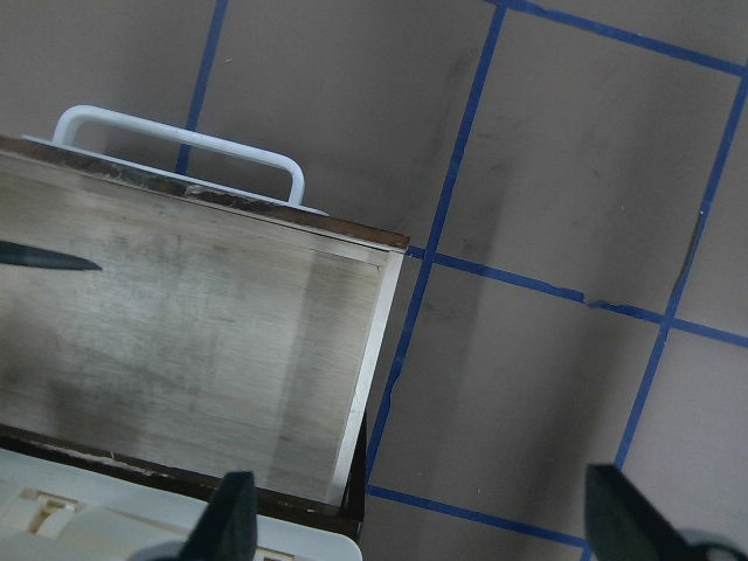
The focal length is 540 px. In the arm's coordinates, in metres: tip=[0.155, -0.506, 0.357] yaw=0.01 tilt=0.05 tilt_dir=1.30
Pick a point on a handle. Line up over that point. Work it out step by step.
Handle: pixel (76, 116)
Spot straight below the gripper: (387, 323)
Offset right in the image ≈ -0.203 m
Offset up in the image ≈ 0.161 m
Image right, in the arm's axes = (cos(yaw), sin(yaw)) = (cos(0.01), sin(0.01)) = (1.000, 0.010)
Image up, in the arm's axes = (-sin(yaw), cos(yaw)) = (-0.010, 1.000)
Move = offset right · image right + offset up · image up = -0.203 · (1.000, 0.010) + 0.161 · (-0.010, 1.000) = (-0.205, 0.159) m
New position = tip + move = (0.155, -0.506) + (-0.205, 0.159) = (-0.050, -0.347) m
Length of the move = √((-0.205)² + 0.159²) = 0.259 m
Lined up already (within 0.02 m)? 0.259 ≥ 0.02, so no
